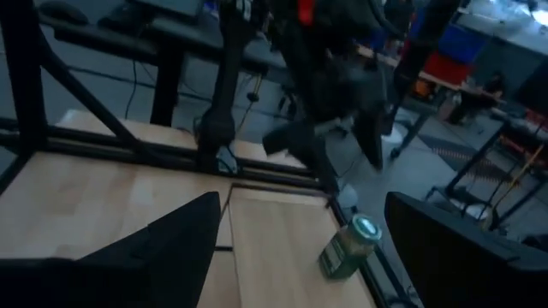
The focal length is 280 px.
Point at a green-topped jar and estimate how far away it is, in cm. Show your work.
Position in the image: (351, 247)
Endpoints: (334, 236), (362, 260)
Span in pixels = √((362 − 334)² + (260 − 236)²) = 37 px
Actual span ≈ 5.0 cm
Distance = focal length × actual span ÷ span in pixels = 280 × 5.0 ÷ 37 = 37.8 cm
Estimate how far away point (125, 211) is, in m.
0.560
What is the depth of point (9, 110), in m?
1.759
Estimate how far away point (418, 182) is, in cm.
289.0
